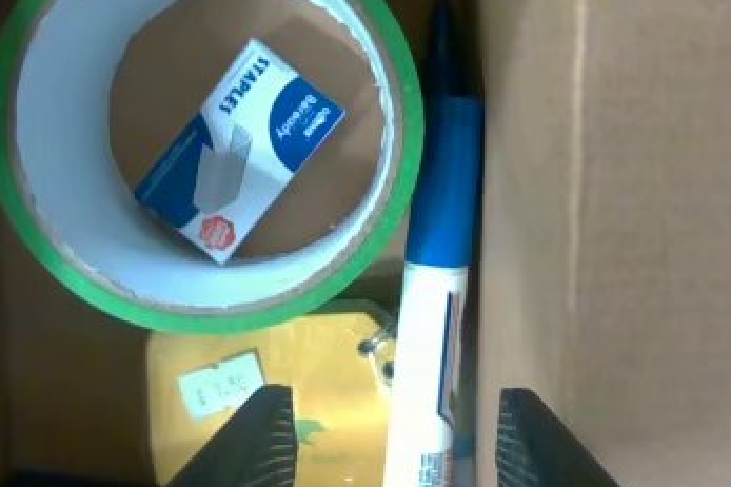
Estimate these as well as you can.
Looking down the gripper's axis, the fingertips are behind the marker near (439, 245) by 0.061 m.
